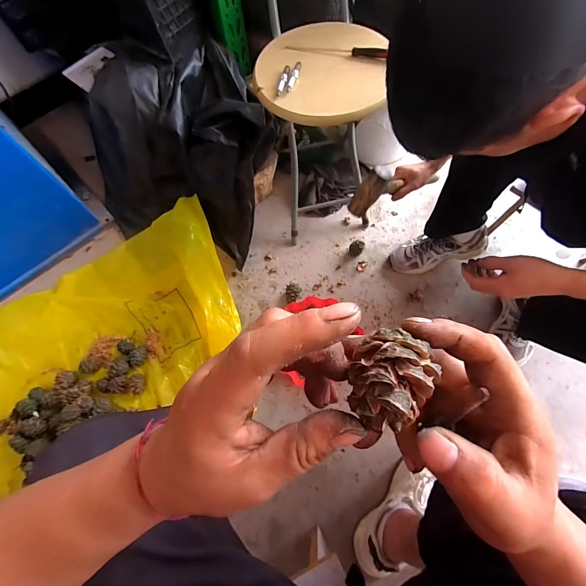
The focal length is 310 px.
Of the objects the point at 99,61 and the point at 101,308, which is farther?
the point at 99,61

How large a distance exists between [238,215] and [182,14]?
1.907 feet

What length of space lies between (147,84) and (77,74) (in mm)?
239

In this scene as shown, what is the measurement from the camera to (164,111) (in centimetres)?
90.0

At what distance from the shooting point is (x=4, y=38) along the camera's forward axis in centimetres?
96.9

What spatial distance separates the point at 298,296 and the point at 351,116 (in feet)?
1.545

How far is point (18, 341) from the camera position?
0.812 meters

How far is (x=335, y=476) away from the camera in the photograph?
716 millimetres

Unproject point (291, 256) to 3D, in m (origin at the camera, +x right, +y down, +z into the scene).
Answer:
(-0.004, -0.111, 0.941)

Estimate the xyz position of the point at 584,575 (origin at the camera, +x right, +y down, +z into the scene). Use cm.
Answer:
(16.1, 15.6, 17.0)

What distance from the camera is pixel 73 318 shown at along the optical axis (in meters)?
0.848

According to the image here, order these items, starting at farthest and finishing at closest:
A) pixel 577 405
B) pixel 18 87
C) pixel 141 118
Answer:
1. pixel 18 87
2. pixel 141 118
3. pixel 577 405

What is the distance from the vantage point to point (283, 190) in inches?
40.63

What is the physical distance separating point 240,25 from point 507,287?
108.4 cm

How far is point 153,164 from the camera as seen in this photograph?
0.973 metres

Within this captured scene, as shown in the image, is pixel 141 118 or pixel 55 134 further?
pixel 55 134

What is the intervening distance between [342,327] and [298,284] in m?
0.773

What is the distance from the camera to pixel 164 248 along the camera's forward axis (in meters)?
0.900

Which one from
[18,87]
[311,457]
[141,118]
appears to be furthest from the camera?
[18,87]

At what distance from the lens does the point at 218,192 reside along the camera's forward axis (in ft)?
2.849

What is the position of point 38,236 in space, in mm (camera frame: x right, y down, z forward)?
(-754, -167, 910)

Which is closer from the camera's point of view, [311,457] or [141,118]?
[311,457]

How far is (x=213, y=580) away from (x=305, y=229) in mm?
837
